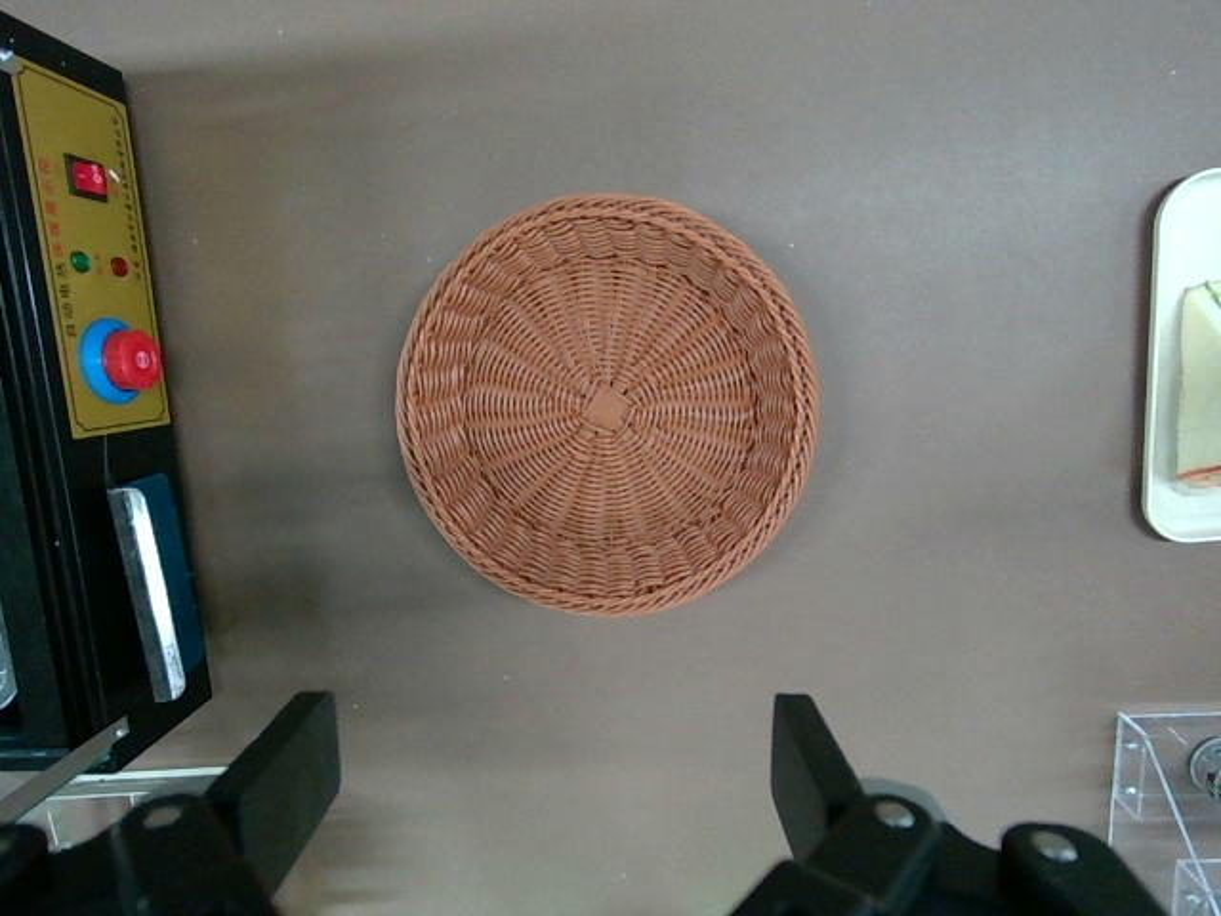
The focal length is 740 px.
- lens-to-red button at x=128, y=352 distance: 0.505 meters
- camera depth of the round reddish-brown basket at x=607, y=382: 0.550 meters
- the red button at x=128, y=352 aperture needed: 0.041 meters
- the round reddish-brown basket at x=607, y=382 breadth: 0.291 meters
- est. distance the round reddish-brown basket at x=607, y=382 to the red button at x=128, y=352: 0.332 meters
